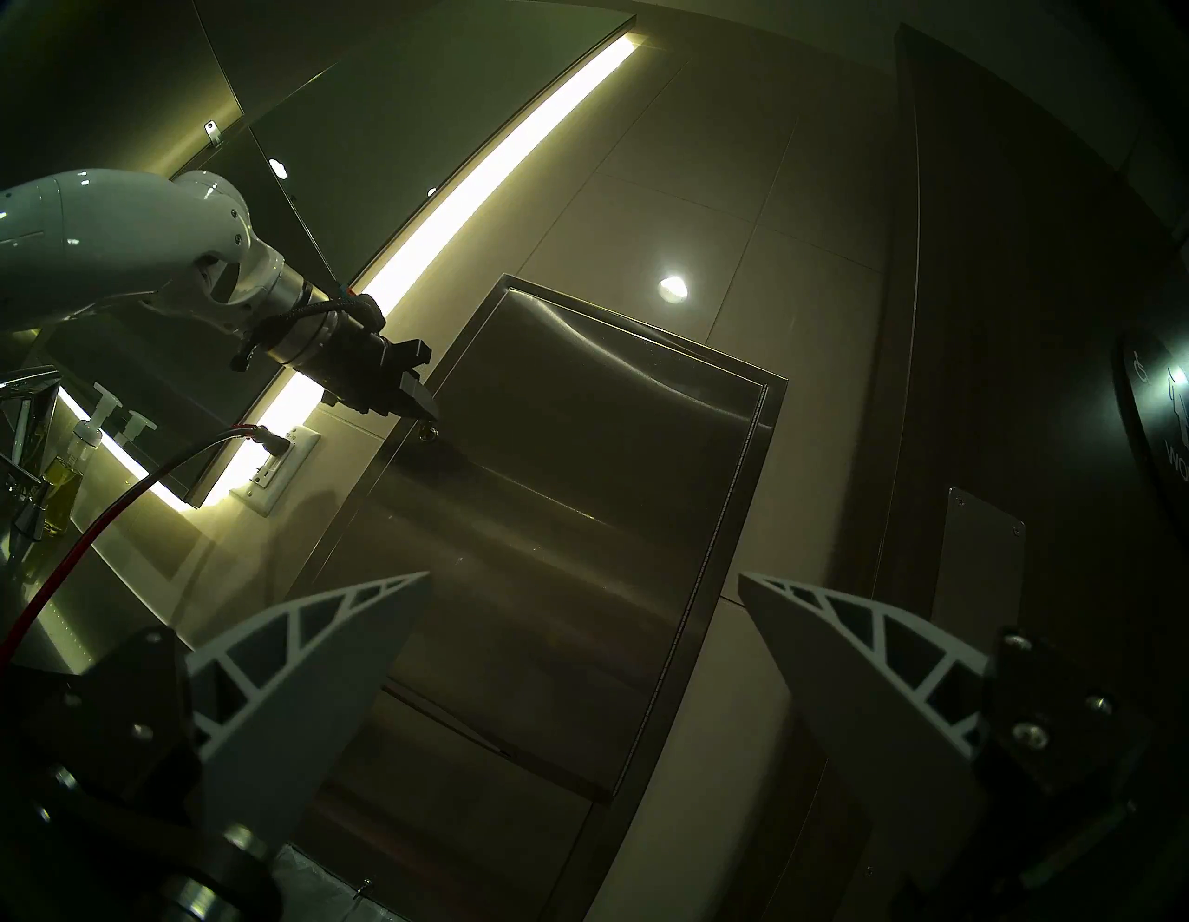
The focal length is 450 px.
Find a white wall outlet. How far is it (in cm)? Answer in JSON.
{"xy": [262, 491], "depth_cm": 52.3}
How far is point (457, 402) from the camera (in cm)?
57.2
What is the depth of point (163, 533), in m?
0.505
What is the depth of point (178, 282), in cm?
27.2
